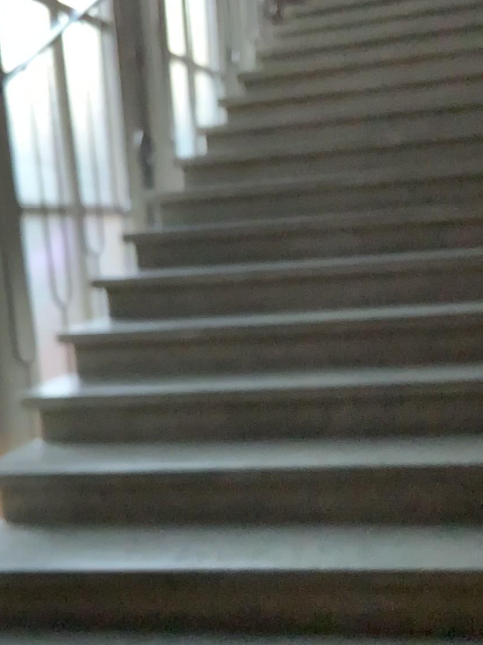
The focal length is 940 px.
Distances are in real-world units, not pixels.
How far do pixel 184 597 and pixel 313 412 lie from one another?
728 millimetres

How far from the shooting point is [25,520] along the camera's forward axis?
2.57 metres

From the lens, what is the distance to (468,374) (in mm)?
2687

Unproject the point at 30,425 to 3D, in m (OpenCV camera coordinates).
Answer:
(-0.73, 0.36, 3.26)

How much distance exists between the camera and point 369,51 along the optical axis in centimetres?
501

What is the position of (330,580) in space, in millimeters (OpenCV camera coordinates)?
(201, 580, 2075)

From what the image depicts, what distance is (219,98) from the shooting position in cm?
489

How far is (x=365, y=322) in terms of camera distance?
9.90ft

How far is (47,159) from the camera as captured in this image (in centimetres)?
349

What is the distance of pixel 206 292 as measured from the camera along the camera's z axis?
11.0 feet

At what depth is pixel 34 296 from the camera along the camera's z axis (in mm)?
3317

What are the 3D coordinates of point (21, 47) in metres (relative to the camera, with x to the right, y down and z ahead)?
(-0.80, -1.00, 3.48)

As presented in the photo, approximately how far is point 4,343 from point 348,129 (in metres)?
1.94

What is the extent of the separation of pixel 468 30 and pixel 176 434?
301 centimetres

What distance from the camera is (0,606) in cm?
229

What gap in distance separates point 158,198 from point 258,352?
1.44 metres
